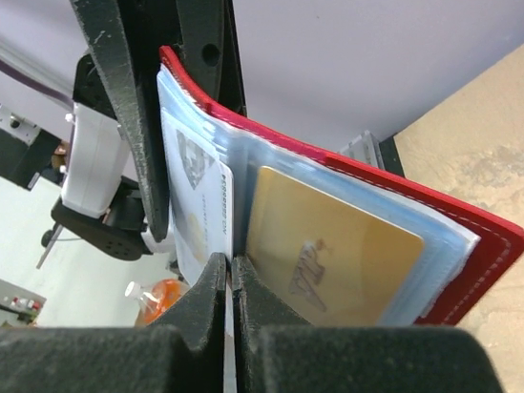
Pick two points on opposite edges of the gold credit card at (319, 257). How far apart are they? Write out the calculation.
Real size ≈ 5.3 cm
Endpoints: (249, 225), (395, 293)
Size in pixels = √((395 - 249)² + (293 - 225)²) = 161 px
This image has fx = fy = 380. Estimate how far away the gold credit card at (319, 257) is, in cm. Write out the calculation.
Distance = focal length × real size / size in pixels = 380 × 5.3 / 161 = 12.5 cm
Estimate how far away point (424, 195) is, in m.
0.10
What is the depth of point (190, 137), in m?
0.14
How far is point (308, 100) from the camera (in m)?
0.65
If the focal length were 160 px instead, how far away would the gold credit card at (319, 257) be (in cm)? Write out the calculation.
Distance = focal length × real size / size in pixels = 160 × 5.3 / 161 = 5.3 cm
